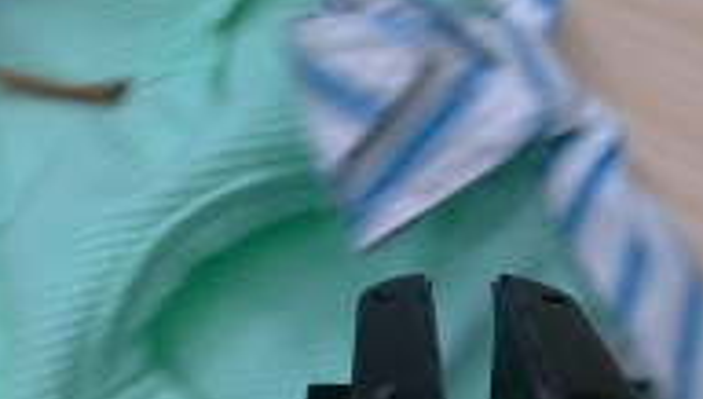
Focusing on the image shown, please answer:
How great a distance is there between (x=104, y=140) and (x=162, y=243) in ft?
0.157

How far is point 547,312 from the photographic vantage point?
3.43 inches

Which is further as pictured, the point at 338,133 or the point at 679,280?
the point at 679,280

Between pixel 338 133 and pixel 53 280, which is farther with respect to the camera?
pixel 53 280

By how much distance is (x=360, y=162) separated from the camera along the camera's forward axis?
11.8 cm

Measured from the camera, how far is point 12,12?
0.216 m

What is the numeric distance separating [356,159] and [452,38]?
3.4cm

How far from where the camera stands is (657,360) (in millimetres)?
137

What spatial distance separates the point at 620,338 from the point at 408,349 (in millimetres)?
74

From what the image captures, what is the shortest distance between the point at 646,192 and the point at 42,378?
5.05 inches

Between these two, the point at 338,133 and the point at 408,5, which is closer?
the point at 338,133

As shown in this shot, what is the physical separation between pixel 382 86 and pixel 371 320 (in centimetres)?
4.9

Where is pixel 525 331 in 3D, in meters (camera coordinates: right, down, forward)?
(0.019, 0.014, 0.083)

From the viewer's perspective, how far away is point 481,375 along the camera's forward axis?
0.469 ft

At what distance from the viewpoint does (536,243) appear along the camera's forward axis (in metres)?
0.159

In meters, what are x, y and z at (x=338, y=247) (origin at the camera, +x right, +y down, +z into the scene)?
(-0.002, 0.010, 0.165)

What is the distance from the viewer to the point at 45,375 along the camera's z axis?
0.143m

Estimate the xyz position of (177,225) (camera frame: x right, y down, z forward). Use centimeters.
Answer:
(-3.2, 0.5, 14.8)

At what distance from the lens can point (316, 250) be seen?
164 mm

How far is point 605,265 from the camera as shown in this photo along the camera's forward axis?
0.152 meters

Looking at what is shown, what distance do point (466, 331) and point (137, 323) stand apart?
0.062 metres
